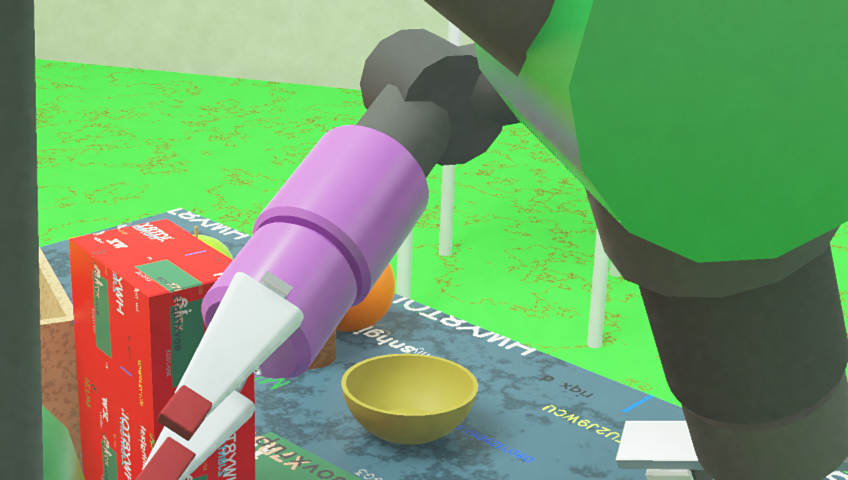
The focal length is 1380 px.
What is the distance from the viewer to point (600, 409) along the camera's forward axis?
978mm

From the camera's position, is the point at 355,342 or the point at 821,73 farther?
the point at 355,342

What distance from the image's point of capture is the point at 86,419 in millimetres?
814

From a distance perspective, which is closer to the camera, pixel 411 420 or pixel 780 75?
pixel 780 75

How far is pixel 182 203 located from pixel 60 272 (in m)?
2.156

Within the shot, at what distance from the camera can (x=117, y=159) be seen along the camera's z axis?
11.880 ft

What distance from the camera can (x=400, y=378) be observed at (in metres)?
0.968

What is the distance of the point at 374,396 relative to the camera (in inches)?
37.66

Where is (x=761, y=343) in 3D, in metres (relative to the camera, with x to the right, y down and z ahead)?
(0.108, 0.033, 0.440)

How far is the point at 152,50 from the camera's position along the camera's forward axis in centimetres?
450.9

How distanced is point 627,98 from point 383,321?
764 millimetres

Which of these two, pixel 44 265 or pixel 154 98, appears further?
pixel 154 98

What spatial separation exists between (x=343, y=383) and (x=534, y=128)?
20.79 inches

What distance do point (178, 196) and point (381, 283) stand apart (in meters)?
2.376

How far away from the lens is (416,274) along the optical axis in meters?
2.944

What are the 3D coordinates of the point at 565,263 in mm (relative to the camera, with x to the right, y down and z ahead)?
(312, 52, 3034)

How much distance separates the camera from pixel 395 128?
2.273 feet

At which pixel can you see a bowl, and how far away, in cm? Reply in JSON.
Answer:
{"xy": [409, 394], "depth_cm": 96.6}
